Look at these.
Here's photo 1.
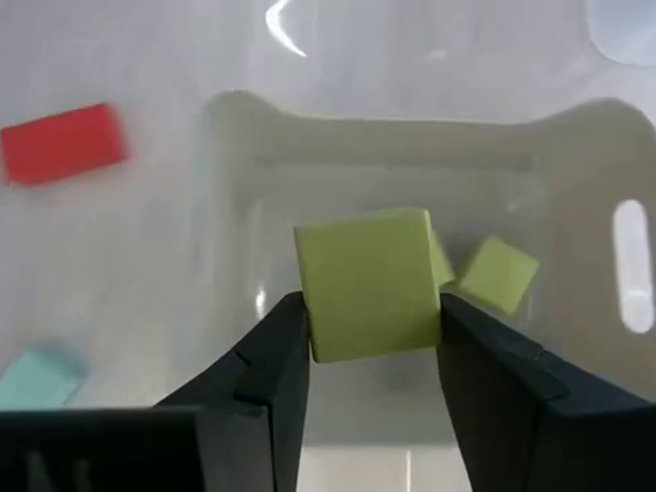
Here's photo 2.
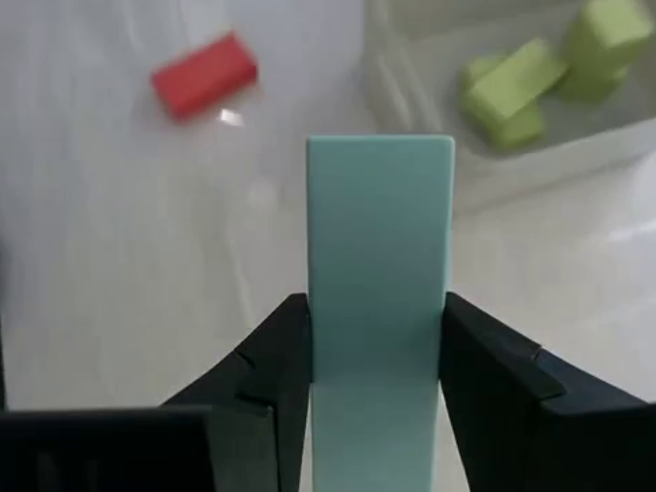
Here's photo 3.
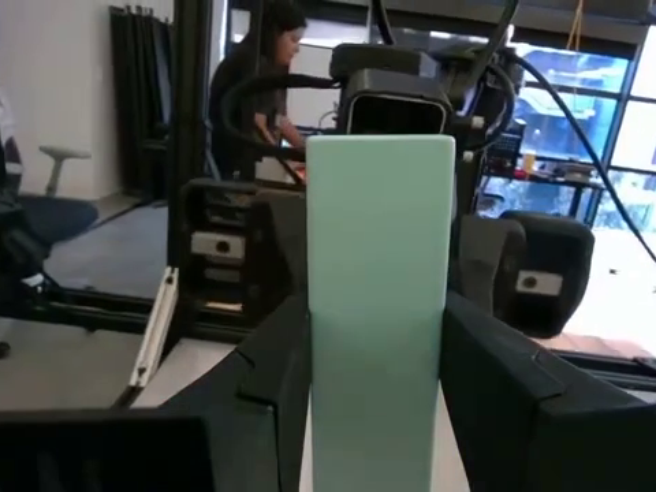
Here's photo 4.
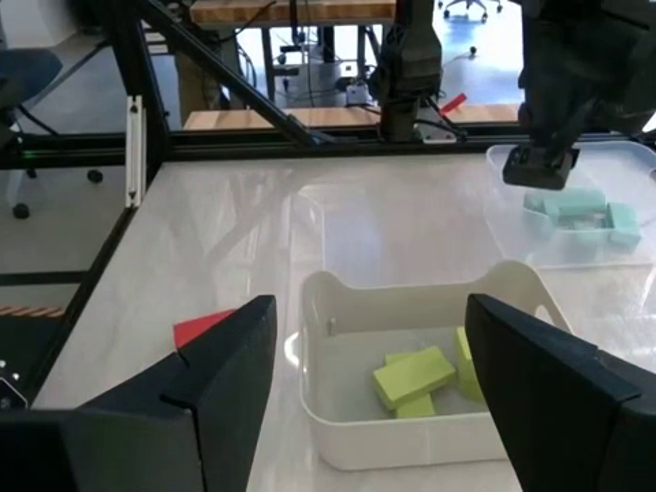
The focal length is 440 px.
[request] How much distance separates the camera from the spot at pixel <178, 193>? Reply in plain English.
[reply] The distance from the camera to the spot at pixel <178, 193> is 61.2 cm.
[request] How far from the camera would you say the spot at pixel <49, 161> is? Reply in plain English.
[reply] Relative to the camera, the spot at pixel <49, 161> sits at a depth of 67.7 cm.
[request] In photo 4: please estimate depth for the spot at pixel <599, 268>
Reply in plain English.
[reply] In camera coordinates, the spot at pixel <599, 268> has a depth of 47.0 cm.
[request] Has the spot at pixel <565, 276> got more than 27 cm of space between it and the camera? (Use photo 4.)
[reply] Yes
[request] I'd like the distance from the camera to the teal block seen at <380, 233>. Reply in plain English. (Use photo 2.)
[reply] From where the picture was taken, the teal block seen at <380, 233> is about 9.3 cm away.
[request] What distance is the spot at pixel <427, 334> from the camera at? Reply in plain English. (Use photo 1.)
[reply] From where the picture was taken, the spot at pixel <427, 334> is about 9.6 cm away.
